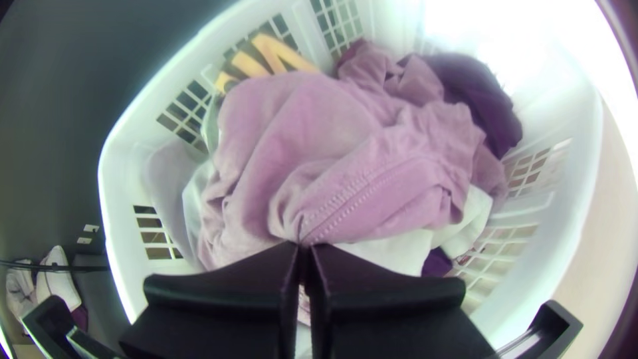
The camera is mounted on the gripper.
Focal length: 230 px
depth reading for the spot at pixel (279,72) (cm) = 19.4
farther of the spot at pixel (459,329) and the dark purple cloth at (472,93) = dark purple cloth at (472,93)
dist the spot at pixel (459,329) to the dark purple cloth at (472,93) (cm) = 31.4
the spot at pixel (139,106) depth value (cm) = 22.6
